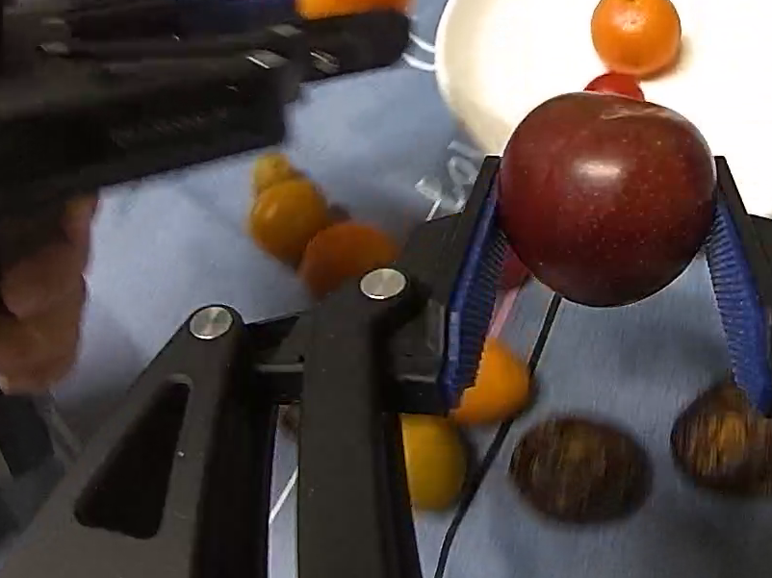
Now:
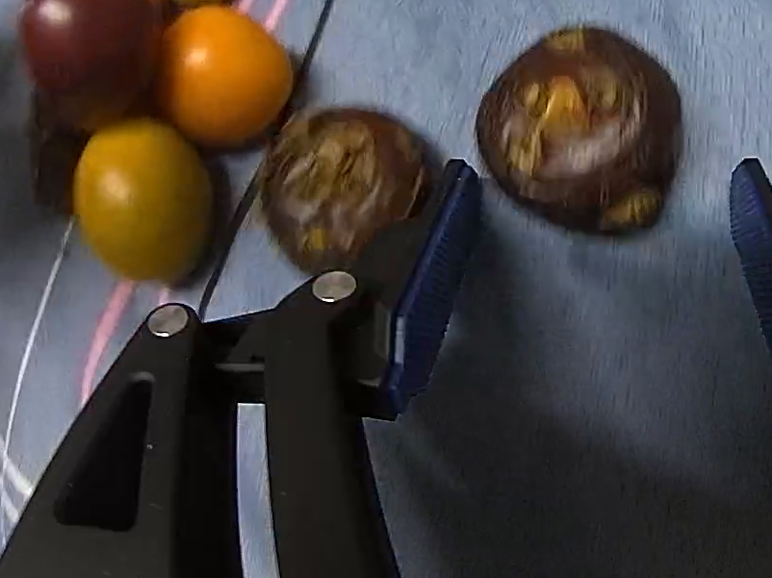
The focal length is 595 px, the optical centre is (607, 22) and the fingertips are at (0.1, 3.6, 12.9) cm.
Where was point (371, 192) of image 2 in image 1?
[598, 473]
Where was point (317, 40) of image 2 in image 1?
[539, 351]
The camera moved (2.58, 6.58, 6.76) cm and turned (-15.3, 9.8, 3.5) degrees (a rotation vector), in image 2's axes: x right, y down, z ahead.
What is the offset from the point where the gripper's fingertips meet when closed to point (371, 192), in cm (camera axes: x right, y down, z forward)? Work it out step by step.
Same point in image 1: (598, 473)
Lens distortion: too large to triangulate
Estimated depth: about 10.9 cm
Right of the camera: about -4.7 cm
Down from the camera: about 3.4 cm
From the fingertips = (right, down, depth) - fingertips = (-4.7, 3.4, 10.9) - (0.1, 3.6, 12.9) = (-4.8, -0.2, -2.0) cm
Between the fingers? maybe
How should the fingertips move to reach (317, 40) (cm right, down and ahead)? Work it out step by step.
Same point in image 1: (539, 351)
Lens distortion: too large to triangulate
Estimated depth: about 15.3 cm
Right of the camera: about -8.2 cm
Down from the camera: about 0.5 cm
From the fingertips = (right, down, depth) - fingertips = (-8.2, 0.5, 15.3) - (0.1, 3.6, 12.9) = (-8.3, -3.1, 2.4) cm
Between the fingers? no
